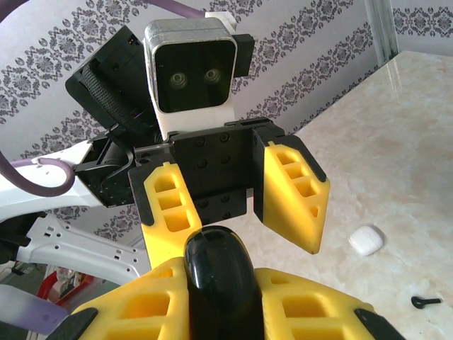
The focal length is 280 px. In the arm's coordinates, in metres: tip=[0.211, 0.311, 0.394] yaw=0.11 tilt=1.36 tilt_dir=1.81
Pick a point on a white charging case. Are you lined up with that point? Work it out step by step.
White charging case: pixel (366, 239)
Going straight down, the gripper lands at: (228, 278)
Gap right in the image ~ 0.050 m
Gap up in the image ~ 0.223 m
Image right, in the arm's axes = (cos(yaw), sin(yaw)) = (cos(0.11), sin(0.11)) = (0.994, 0.110)
Image up, in the arm's axes = (-sin(yaw), cos(yaw)) = (-0.110, 0.994)
Move = gap right * image right + gap up * image up = 0.050 * (0.994, 0.110) + 0.223 * (-0.110, 0.994) = (0.025, 0.227) m
New position = tip + move = (0.211, 0.311) + (0.025, 0.227) = (0.236, 0.538) m
Distance to move = sqrt(0.025**2 + 0.227**2) = 0.228 m
Lined up (within 0.02 m)? 0.228 >= 0.02, so no
